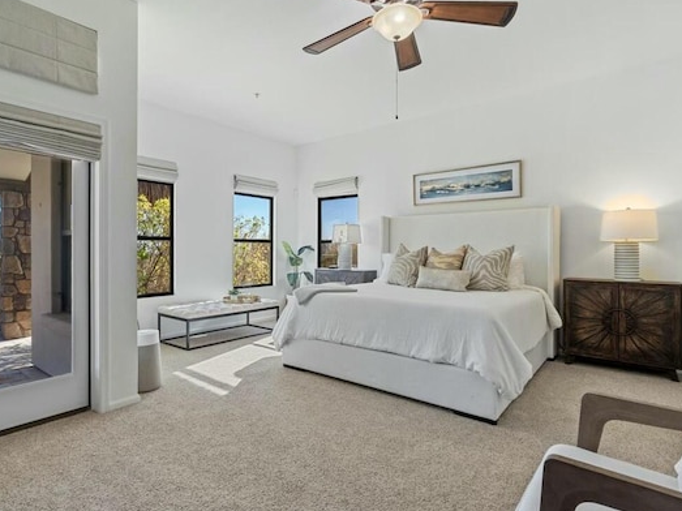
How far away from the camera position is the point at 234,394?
3.02 meters

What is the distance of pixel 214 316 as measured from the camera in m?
4.47

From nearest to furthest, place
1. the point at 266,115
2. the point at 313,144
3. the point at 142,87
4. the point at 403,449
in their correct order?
the point at 403,449 < the point at 142,87 < the point at 266,115 < the point at 313,144

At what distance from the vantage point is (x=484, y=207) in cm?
484

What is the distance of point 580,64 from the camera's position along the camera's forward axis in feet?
12.7

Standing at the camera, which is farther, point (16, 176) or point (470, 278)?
point (470, 278)

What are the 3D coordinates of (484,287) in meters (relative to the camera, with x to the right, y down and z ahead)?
(1.36, 0.31, 3.84)

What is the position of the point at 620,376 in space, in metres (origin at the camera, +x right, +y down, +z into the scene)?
(2.49, 1.08, 3.64)

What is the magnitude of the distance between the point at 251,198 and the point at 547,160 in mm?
4000

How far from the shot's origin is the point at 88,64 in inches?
100

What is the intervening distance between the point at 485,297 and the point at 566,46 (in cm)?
226

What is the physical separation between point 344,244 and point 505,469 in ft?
12.9

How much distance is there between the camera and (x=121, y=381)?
2.73 m

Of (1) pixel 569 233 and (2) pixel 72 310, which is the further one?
(1) pixel 569 233

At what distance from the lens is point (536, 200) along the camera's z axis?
453 centimetres

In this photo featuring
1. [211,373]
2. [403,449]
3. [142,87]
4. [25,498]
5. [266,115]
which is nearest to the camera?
[25,498]

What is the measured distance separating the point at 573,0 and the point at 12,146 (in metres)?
3.75

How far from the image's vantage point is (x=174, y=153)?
496 centimetres

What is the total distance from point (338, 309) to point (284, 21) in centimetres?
229

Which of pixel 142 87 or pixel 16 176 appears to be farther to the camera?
pixel 142 87

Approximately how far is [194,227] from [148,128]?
131 centimetres

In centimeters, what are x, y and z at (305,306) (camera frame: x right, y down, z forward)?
(-33, 47, 358)

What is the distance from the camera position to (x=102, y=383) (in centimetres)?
262
